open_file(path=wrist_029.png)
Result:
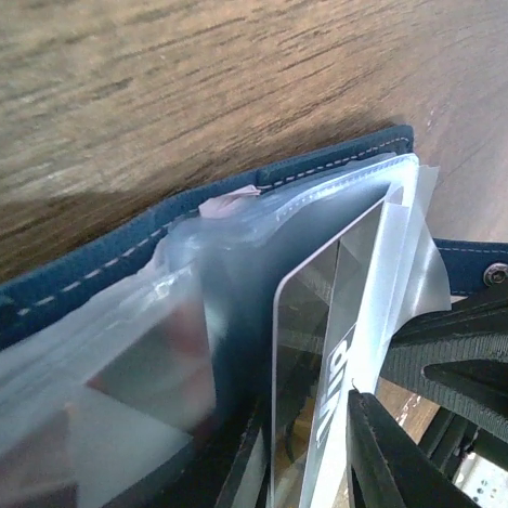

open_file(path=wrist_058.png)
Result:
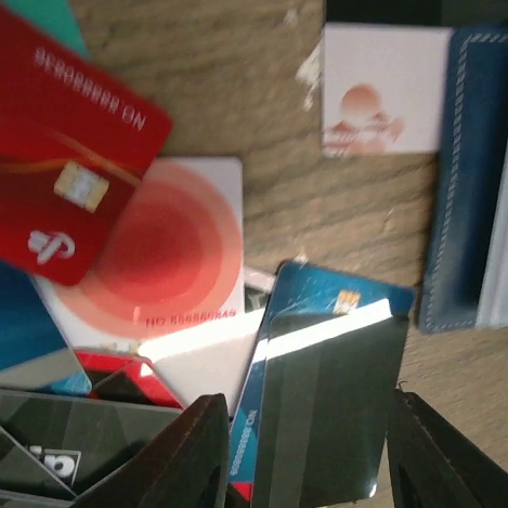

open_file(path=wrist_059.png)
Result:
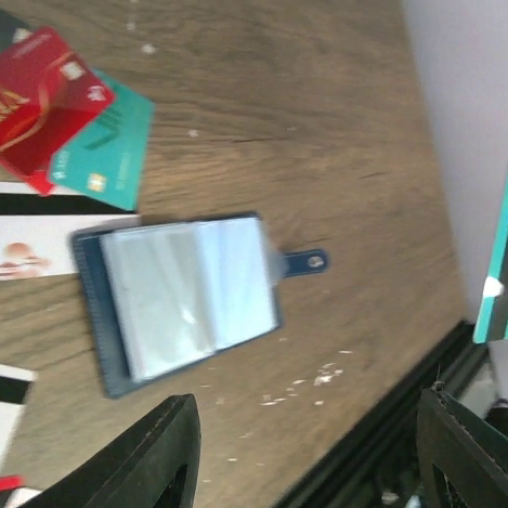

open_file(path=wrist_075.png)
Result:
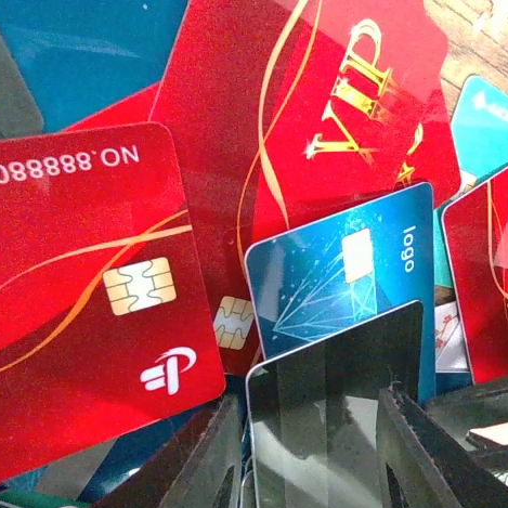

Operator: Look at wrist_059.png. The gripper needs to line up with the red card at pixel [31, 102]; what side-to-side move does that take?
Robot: Roughly 16.1 cm to the left for the red card at pixel [31, 102].
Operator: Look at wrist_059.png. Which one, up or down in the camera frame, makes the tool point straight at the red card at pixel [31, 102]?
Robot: Looks like up.
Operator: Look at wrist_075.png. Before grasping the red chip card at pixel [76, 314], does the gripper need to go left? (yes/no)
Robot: Yes.
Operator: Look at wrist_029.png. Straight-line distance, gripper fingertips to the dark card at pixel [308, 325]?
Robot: Looks like 2.3 cm.
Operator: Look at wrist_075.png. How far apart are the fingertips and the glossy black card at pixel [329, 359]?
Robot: My estimate: 1.4 cm.
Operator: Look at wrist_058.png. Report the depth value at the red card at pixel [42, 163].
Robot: 10.4 cm from the camera.
